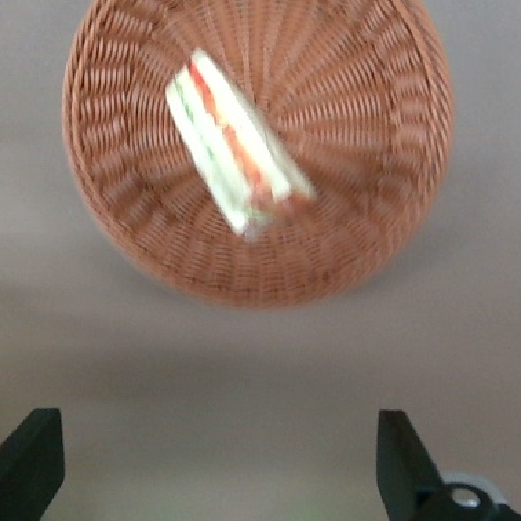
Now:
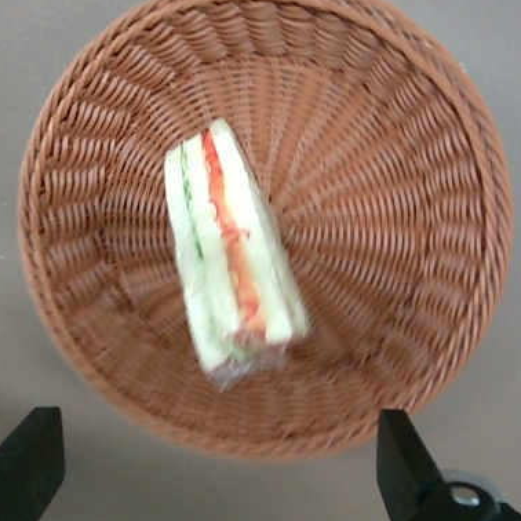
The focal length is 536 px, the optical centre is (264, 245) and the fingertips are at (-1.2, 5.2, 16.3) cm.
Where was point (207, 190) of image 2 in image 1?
[203, 106]
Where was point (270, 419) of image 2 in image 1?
[307, 268]
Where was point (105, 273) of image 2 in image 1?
[150, 198]
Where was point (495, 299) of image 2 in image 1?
[449, 124]
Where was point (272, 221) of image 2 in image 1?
[260, 116]
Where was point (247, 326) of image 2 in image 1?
[257, 191]
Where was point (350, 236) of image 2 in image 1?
[327, 111]
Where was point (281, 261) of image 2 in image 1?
[275, 144]
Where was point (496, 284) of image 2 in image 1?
[447, 112]
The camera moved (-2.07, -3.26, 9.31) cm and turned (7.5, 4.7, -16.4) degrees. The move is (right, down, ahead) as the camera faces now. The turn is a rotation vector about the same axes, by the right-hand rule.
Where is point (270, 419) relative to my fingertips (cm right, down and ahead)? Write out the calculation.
In image 1: (307, 268)
Lens distortion: small
Without the rotation = (307, 268) rotated by (-7.5, -4.7, 16.4) degrees = (245, 343)
Shift in y = 343 - 419 = -76 px
Pixels from centre = 343 - 245 = 98 px
Depth = (focal length · move down - pixels from centre · move ahead) / shift = (536 · (-3.26) - 98 · 9.31) / (-76) = (-1747.36 - 912.38) / (-76) = -2659.74 / (-76) = 35.0 cm
Right of the camera = (x - centre x) · depth / focal length = (270 - 264) · 35.0 / 536 = 0.4 cm
Down from the camera = (y - centre y) · depth / focal length = (419 - 245) · 35.0 / 536 = 11.4 cm
From the fingertips = (right, down, depth) - fingertips = (0.4, 11.4, 35.0) - (-1.2, 5.2, 16.3) = (1.6, 6.2, 18.7) cm
Between the fingers? no
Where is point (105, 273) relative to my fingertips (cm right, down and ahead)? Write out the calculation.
In image 1: (150, 198)
Lens distortion: small
Without the rotation = (150, 198) rotated by (-7.5, -4.7, 16.4) degrees = (113, 230)
Shift in y = 230 - 273 = -43 px
Pixels from centre = 230 - 245 = -15 px
Depth = (focal length · move down - pixels from centre · move ahead) / shift = (536 · (-3.26) - (-15) · 9.31) / (-43) = (-1747.36 - (-139.65)) / (-43) = -1607.71 / (-43) = 37.4 cm
Right of the camera = (x - centre x) · depth / focal length = (105 - 264) · 37.4 / 536 = -11.1 cm
Down from the camera = (y - centre y) · depth / focal length = (273 - 245) · 37.4 / 536 = 2.0 cm
From the fingertips = (right, down, depth) - fingertips = (-11.1, 2.0, 37.4) - (-1.2, 5.2, 16.3) = (-9.9, -3.2, 21.1) cm
Between the fingers? no
